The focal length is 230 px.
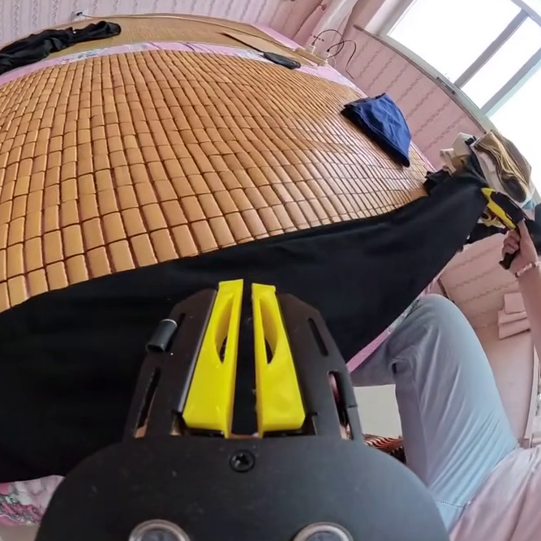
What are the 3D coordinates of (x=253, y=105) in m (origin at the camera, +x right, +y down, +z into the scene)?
(-0.035, -0.423, 0.498)

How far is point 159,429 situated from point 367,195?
22.48 inches

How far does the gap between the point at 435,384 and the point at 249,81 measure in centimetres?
89.9

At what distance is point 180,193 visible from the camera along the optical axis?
0.300m

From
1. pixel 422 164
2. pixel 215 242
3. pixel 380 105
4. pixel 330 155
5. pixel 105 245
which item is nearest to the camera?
pixel 105 245

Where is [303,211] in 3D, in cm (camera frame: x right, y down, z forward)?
(5.8, -10.1, 38.5)

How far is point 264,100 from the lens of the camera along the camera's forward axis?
1.741 feet

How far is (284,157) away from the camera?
1.427 feet

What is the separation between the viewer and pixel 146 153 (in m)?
0.310

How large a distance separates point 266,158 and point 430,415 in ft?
1.873

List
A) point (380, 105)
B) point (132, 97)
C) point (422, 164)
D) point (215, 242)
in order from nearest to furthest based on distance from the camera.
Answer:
point (215, 242), point (132, 97), point (380, 105), point (422, 164)

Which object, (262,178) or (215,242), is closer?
(215,242)

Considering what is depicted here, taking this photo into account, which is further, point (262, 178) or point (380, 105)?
point (380, 105)

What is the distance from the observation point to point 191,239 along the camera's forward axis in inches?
10.93

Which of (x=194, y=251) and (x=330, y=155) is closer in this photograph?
(x=194, y=251)

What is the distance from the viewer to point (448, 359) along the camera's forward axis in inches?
13.66

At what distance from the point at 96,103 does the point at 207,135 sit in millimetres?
266

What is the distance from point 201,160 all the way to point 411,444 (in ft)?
2.109

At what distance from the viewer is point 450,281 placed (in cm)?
160.8

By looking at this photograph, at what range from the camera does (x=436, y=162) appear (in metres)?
1.350

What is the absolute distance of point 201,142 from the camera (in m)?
0.374

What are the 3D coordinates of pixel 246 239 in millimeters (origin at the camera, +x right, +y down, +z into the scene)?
(-33, -43, 313)

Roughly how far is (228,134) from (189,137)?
8.3 centimetres
